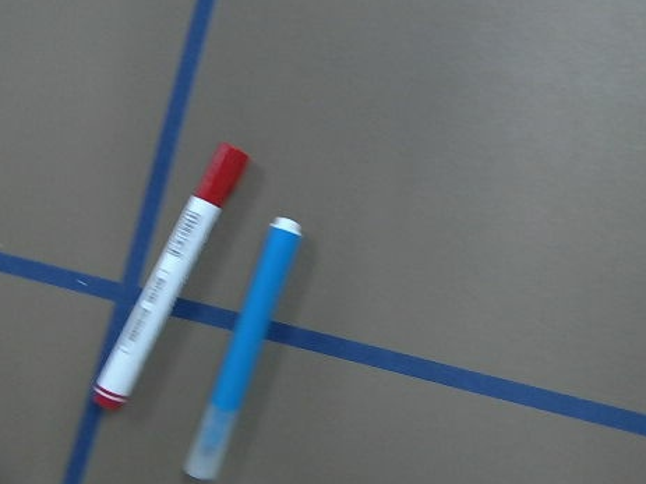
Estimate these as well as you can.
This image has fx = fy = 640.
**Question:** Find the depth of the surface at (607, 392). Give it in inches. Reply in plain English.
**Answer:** The surface at (607, 392) is at a depth of 12.2 inches.

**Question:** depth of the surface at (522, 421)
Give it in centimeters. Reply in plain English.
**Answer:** The surface at (522, 421) is at a depth of 31.1 centimeters.

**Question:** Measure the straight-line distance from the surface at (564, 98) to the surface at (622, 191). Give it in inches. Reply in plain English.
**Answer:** From the surface at (564, 98) to the surface at (622, 191) it is 2.2 inches.

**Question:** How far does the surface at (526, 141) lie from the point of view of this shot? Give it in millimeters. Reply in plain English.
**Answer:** From the viewpoint of this photo, the surface at (526, 141) is 326 millimeters away.

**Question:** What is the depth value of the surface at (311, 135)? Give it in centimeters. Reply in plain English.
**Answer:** In camera coordinates, the surface at (311, 135) has a depth of 33.4 centimeters.

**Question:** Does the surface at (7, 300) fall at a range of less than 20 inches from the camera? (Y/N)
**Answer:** Y.

